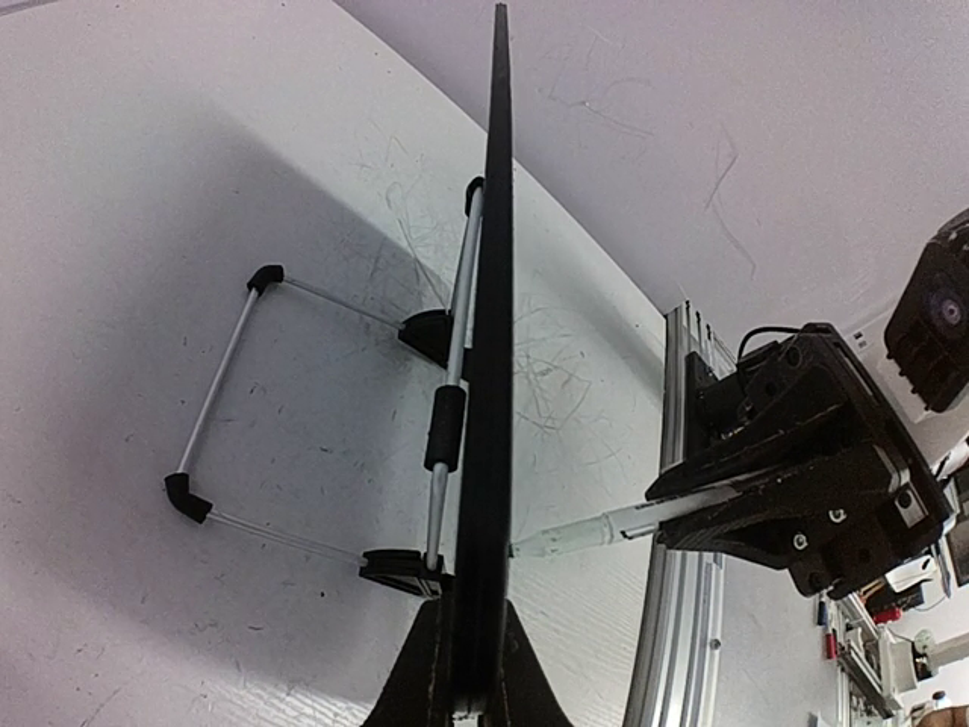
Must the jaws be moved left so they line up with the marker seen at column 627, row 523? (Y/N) N
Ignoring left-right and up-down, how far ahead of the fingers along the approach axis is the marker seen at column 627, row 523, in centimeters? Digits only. 4
